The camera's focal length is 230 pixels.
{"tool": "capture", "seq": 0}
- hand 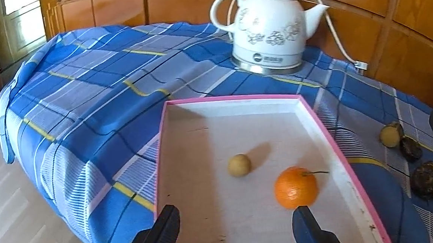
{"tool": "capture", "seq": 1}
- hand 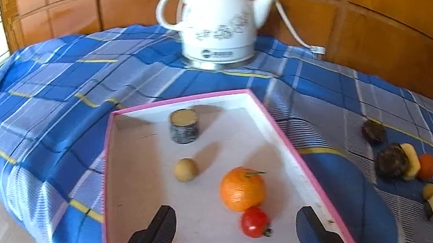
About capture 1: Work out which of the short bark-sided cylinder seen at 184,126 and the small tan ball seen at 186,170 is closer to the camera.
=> the small tan ball
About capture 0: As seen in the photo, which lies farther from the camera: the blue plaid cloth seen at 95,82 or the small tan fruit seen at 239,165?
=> the blue plaid cloth
